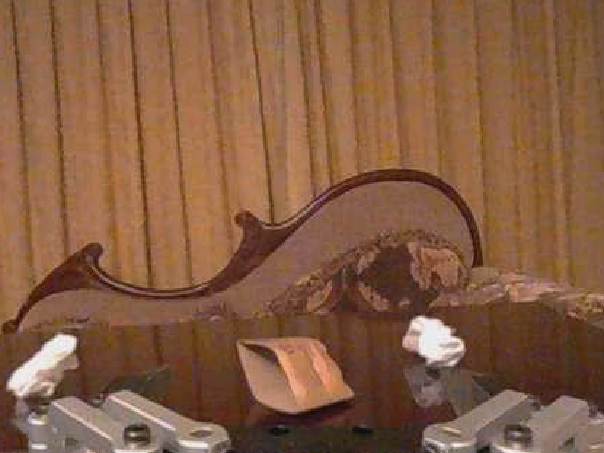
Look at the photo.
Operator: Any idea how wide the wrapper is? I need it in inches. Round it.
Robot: around 3 in
